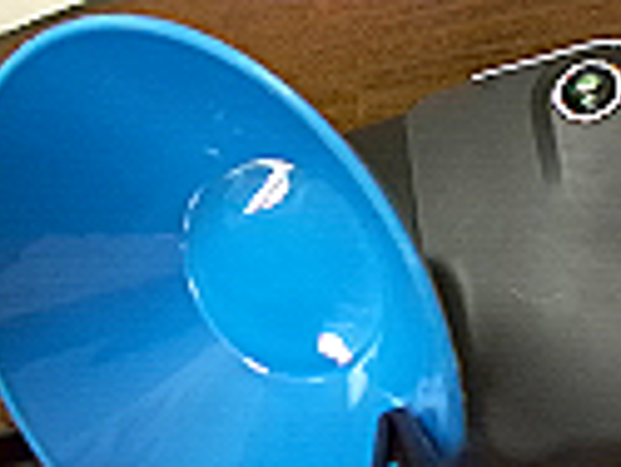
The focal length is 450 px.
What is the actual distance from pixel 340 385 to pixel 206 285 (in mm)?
75

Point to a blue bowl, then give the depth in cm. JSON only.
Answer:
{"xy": [206, 260], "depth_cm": 20.2}

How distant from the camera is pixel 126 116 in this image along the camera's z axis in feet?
0.56

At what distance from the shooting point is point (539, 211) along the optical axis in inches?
15.50

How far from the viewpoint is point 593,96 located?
14.96 inches

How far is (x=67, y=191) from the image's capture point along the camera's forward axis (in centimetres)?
18.7

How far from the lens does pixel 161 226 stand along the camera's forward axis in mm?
203

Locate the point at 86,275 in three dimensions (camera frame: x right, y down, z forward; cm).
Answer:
(-10.2, 2.0, 21.6)

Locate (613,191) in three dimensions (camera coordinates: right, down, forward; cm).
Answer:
(25.9, -3.6, 36.4)

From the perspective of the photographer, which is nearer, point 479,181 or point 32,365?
point 32,365

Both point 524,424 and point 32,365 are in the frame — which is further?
point 524,424

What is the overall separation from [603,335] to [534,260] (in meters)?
0.08

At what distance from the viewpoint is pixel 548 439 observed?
356mm

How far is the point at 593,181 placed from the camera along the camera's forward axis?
0.37 metres

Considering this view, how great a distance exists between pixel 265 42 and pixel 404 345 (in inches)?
30.37

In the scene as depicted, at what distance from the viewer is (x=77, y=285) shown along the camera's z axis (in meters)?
0.22

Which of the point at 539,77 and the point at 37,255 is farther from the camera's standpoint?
the point at 539,77

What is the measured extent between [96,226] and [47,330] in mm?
57
